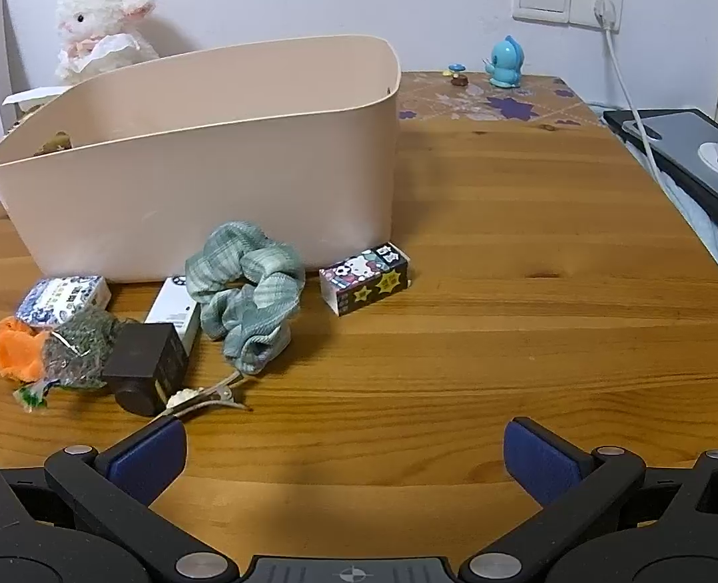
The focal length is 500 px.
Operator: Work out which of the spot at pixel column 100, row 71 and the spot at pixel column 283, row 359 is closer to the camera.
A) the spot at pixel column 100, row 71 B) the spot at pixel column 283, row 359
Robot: B
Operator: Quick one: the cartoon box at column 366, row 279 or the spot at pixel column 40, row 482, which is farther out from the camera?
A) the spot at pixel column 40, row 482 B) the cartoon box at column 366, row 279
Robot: B
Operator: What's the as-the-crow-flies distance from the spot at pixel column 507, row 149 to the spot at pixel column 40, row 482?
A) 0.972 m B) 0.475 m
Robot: B
